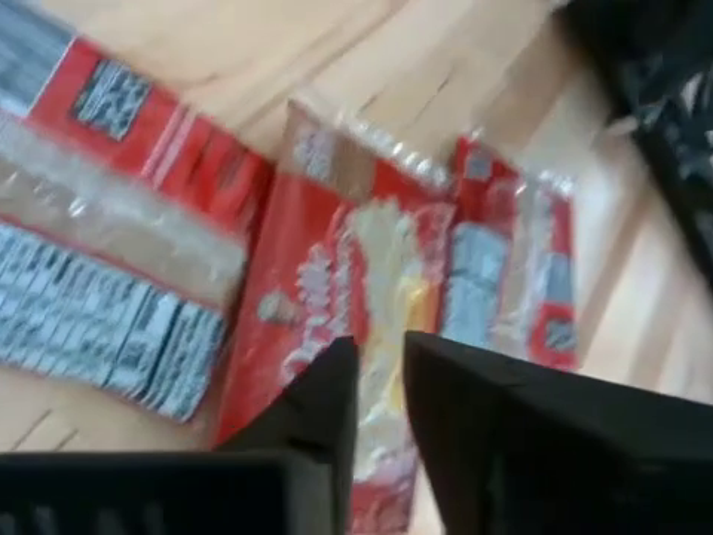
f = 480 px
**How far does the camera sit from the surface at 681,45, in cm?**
31.7 centimetres.

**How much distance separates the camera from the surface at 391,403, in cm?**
About 21.4 centimetres.

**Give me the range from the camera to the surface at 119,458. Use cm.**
3.5 centimetres from the camera.

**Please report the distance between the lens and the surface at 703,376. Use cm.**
The surface at 703,376 sits about 46.0 centimetres away.

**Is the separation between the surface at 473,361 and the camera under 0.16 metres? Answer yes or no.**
Yes.

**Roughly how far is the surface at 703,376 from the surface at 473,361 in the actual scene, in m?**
It comes to 0.497 metres.

